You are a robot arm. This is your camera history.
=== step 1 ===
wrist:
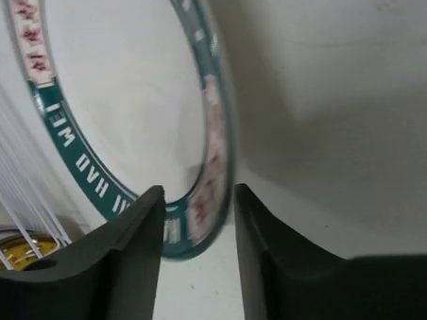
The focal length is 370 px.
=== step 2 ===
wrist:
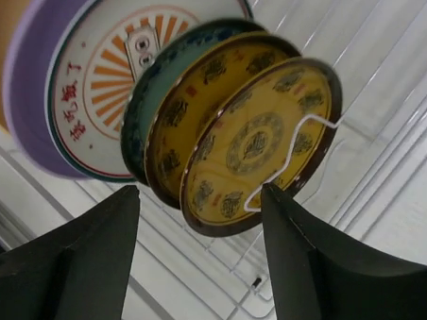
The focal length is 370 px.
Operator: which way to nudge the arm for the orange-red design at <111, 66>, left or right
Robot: left
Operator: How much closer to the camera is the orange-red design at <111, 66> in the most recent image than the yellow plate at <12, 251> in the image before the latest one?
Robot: 15.7 cm
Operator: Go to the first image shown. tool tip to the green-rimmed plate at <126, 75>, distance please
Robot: approximately 7.2 cm
